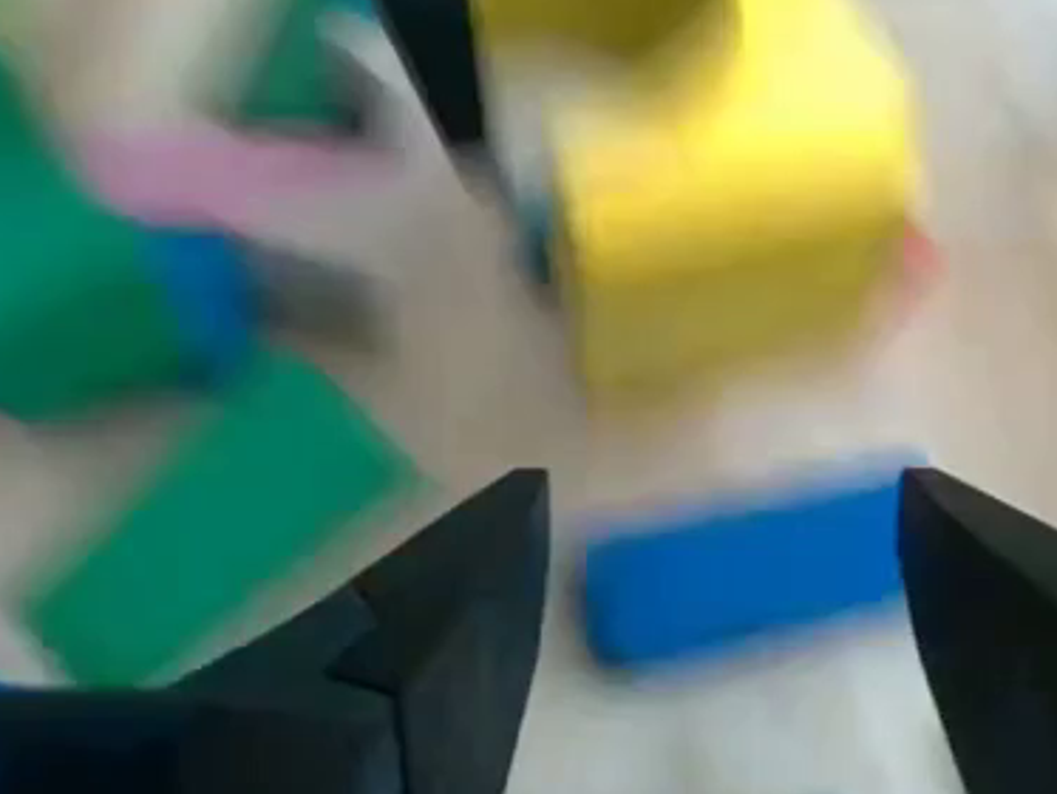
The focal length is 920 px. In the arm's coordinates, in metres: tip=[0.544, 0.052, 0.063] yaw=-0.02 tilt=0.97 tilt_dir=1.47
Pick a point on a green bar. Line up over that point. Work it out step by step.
Green bar: pixel (287, 463)
Spot straight below the gripper: (729, 496)
Error right in the image ≈ -0.064 m
Error up in the image ≈ 0.023 m
Image right, in the arm's axes = (cos(yaw), sin(yaw)) = (cos(-0.02), sin(-0.02)) = (1.000, -0.020)
Image up, in the arm's axes = (-sin(yaw), cos(yaw)) = (0.020, 1.000)
Move = error right × image right + error up × image up = -0.064 × (1.000, -0.020) + 0.023 × (0.020, 1.000) = (-0.064, 0.024) m
New position = tip + move = (0.544, 0.052) + (-0.064, 0.024) = (0.480, 0.076) m
Length of the move = √((-0.064)² + 0.024²) = 0.068 m
Lined up to begin with (within 0.02 m)? 0.068 ≥ 0.02, so no
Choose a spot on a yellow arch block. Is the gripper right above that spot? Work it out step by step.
Yellow arch block: pixel (735, 171)
Spot straight below the gripper: (729, 496)
Error right in the image ≈ -0.009 m
Error up in the image ≈ 0.003 m
Image right, in the arm's axes = (cos(yaw), sin(yaw)) = (cos(-0.02), sin(-0.02)) = (1.000, -0.020)
Image up, in the arm's axes = (-sin(yaw), cos(yaw)) = (0.020, 1.000)
Move = error right × image right + error up × image up = -0.009 × (1.000, -0.020) + 0.003 × (0.020, 1.000) = (-0.009, 0.003) m
New position = tip + move = (0.544, 0.052) + (-0.009, 0.003) = (0.535, 0.055) m
Length of the move = √((-0.009)² + 0.003²) = 0.009 m
Lined up (within 0.02 m)? 0.009 < 0.02, so yes
